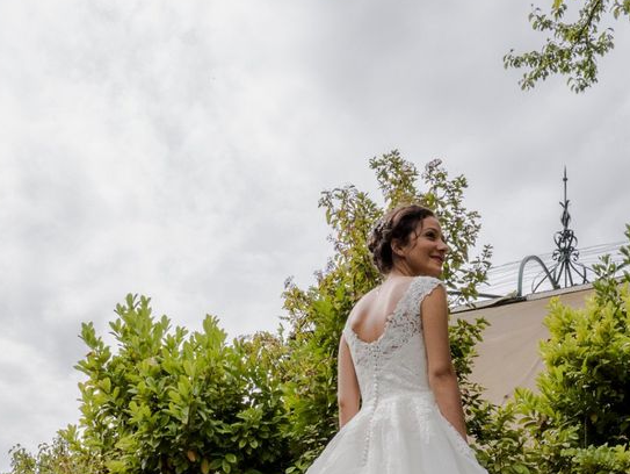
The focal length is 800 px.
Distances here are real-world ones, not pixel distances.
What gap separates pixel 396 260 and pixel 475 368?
579cm

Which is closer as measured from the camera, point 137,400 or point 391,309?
point 391,309

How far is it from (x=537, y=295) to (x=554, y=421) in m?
3.45

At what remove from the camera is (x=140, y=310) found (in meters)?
6.21

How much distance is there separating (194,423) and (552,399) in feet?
9.85

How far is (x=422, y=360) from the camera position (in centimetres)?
323

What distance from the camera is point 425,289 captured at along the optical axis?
3.24 m

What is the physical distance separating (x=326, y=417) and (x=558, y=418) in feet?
7.37

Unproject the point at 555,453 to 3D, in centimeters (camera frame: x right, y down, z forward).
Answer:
(192, 173, 630)

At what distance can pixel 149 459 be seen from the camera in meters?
5.49

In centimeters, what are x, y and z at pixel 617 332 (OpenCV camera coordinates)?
(241, 76, 629)

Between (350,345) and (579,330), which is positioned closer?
(350,345)

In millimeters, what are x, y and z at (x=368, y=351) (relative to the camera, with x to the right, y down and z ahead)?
(225, 481, 3348)

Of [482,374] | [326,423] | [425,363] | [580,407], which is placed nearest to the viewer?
[425,363]

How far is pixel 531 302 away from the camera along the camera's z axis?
9574 mm

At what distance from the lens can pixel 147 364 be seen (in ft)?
18.9

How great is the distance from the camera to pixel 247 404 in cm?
578

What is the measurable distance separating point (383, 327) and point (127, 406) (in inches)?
126

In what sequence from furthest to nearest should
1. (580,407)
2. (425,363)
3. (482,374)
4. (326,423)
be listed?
(482,374), (580,407), (326,423), (425,363)

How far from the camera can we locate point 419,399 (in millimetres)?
3175

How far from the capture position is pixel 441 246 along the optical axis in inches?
142

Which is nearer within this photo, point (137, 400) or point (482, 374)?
point (137, 400)

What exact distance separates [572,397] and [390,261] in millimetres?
3404
